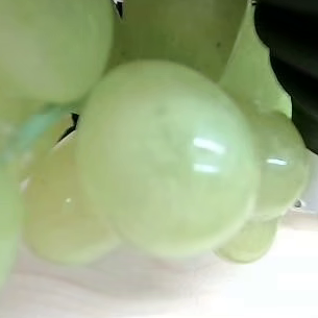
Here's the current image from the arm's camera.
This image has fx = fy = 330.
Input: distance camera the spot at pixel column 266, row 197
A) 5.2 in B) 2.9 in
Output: B
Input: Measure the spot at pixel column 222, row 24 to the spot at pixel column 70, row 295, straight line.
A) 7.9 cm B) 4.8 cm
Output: A
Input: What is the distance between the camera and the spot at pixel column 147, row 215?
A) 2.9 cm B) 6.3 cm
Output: B
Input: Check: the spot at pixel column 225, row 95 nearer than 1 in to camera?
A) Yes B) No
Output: B
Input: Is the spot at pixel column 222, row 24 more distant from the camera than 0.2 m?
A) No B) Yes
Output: A
